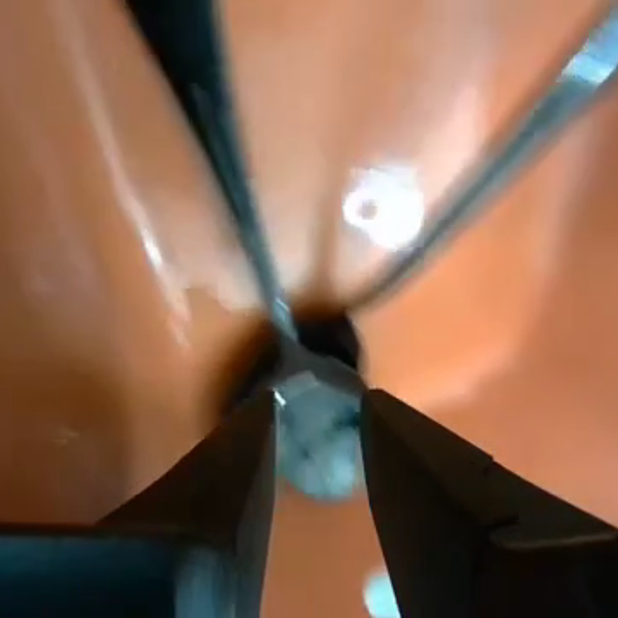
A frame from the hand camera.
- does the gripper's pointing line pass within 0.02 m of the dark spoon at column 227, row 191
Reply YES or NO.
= NO.
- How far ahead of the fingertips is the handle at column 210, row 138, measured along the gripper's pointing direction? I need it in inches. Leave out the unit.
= 1.2
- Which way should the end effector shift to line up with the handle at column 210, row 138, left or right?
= left
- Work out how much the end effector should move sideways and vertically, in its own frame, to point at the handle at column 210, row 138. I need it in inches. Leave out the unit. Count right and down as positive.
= [-0.9, -2.0]
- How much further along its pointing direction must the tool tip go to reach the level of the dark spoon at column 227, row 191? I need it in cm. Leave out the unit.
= 3.7
